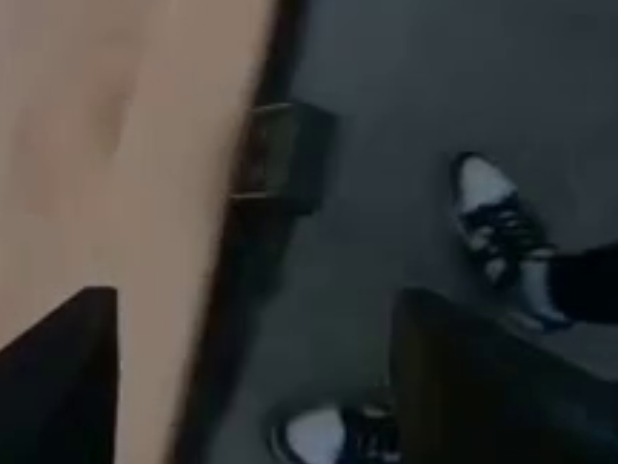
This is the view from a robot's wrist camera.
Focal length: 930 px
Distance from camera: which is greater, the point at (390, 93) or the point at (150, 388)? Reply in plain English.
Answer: The point at (390, 93) lies farther out.
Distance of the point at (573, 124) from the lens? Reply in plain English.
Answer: It's roughly 5.4 feet from the lens.
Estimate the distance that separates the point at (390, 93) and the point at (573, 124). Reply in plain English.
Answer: Best guess: 1.2 feet.
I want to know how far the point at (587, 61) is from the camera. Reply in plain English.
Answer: Estimated at 5.5 feet.
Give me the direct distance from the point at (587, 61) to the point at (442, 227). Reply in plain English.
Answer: Just about 1.4 feet.
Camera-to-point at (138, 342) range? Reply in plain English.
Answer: Close to 1.4 feet.
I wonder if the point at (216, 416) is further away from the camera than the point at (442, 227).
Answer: No
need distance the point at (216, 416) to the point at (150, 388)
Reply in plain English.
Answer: They're about 0.1 feet apart.
